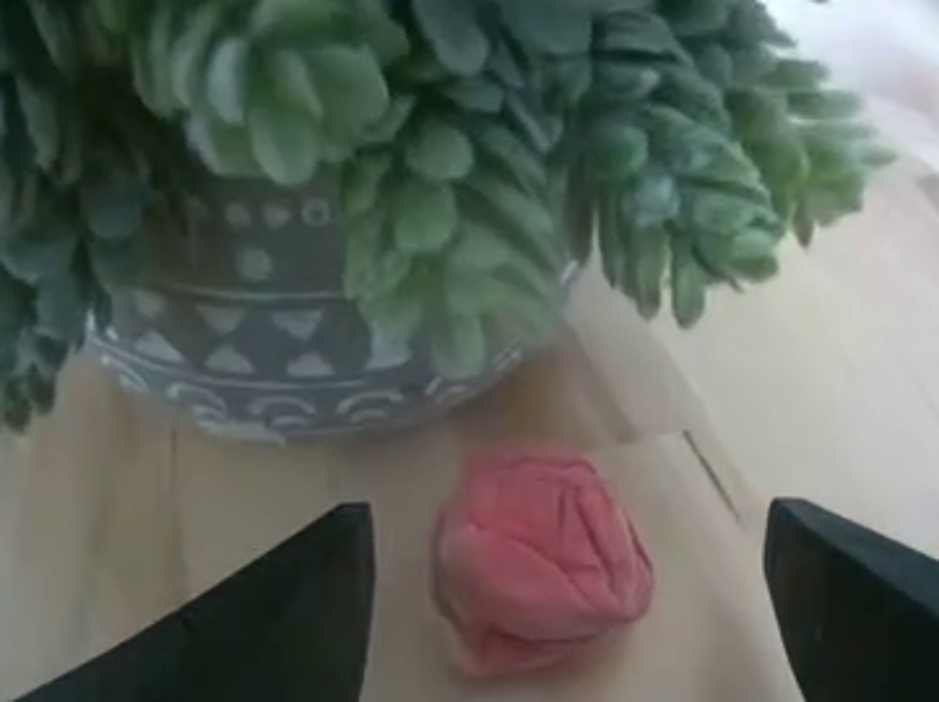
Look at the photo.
Prompt: how far left-right is the potted plant relative to the hand
Response: 1.1 inches left, more or less.

Prompt: by how far is the potted plant above or below the gripper axis in the wrist cam image
Response: Moving 2.0 inches up aligns it.

